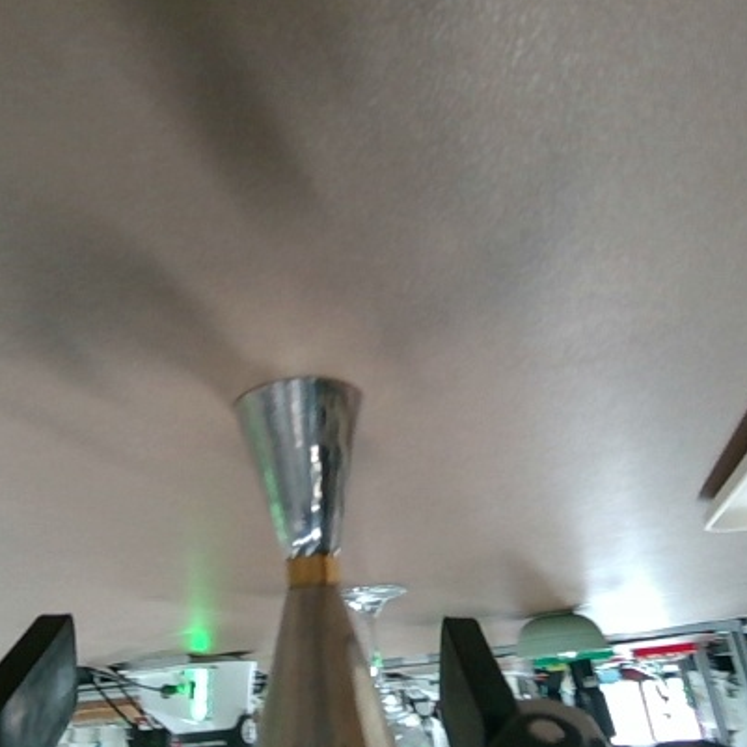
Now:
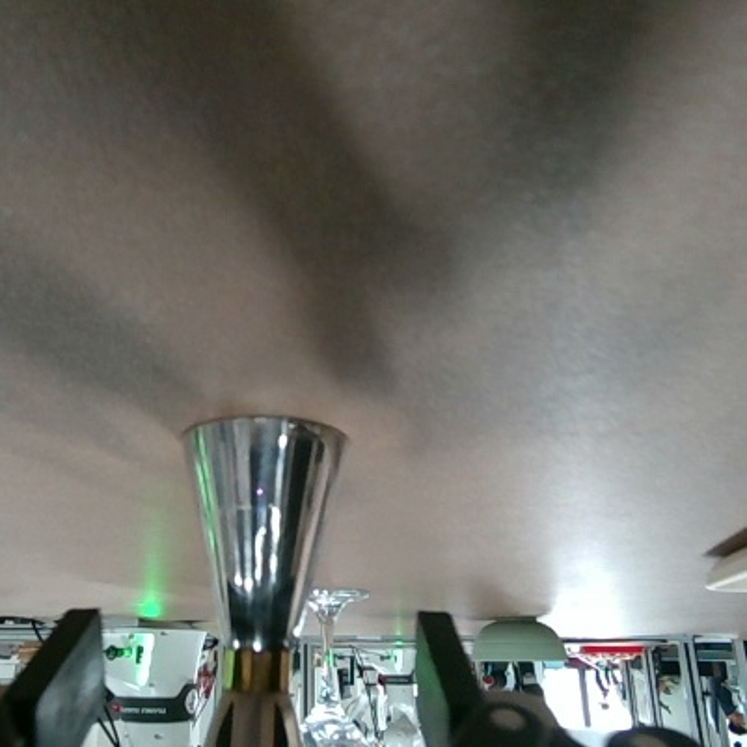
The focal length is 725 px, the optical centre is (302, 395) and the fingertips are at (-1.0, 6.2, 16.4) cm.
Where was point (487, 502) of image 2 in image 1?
[488, 451]
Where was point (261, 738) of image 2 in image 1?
[321, 638]
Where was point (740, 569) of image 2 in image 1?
[725, 499]
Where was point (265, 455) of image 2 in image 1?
[298, 408]
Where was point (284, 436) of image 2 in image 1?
[314, 388]
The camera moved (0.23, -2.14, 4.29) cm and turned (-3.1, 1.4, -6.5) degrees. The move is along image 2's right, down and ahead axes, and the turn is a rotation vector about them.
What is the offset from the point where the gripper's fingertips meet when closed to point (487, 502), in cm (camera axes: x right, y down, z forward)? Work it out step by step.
In image 1: (488, 451)
Lens distortion: small
Without the rotation = (488, 451) rotated by (3.1, -1.4, 6.5) degrees = (463, 431)
Shift in y = 431 − 502 = -71 px
Pixels from centre = 431 − 395 = 36 px
Depth = (focal length × move down − pixels from centre × move ahead) / shift = (725 × (-2.14) − 36 × 4.29) / (-71) = (-1551.5 − 154.44) / (-71) = -1705.94 / (-71) = 24.0 cm
Right of the camera = (x − centre x) × depth / focal length = (487 − 302) × 24.0 / 725 = 6.1 cm
Down from the camera = (y − centre y) × depth / focal length = (502 − 395) × 24.0 / 725 = 3.5 cm
Offset = (right, down, depth) − fingertips = (6.1, 3.5, 24.0) − (-1.0, 6.2, 16.4) = (7.1, -2.7, 7.6) cm
Would the fingertips close on that exact spot? no
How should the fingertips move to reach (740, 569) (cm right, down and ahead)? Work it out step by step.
In image 1: (725, 499)
Lens distortion: small
Without the rotation = (725, 499) rotated by (3.1, -1.4, 6.5) degrees = (686, 503)
Shift in y = 503 − 569 = -66 px
Pixels from centre = 503 − 395 = 108 px
Depth = (focal length × move down − pixels from centre × move ahead) / shift = (725 × (-2.14) − 108 × 4.29) / (-66) = (-1551.5 − 463.32) / (-66) = -2014.82 / (-66) = 30.5 cm
Right of the camera ≈ 18.7 cm
Down from the camera ≈ 7.4 cm
Offset = (right, down, depth) − fingertips = (18.7, 7.4, 30.5) − (-1.0, 6.2, 16.4) = (19.7, 1.2, 14.1) cm
Would the fingertips close on that exact spot? no
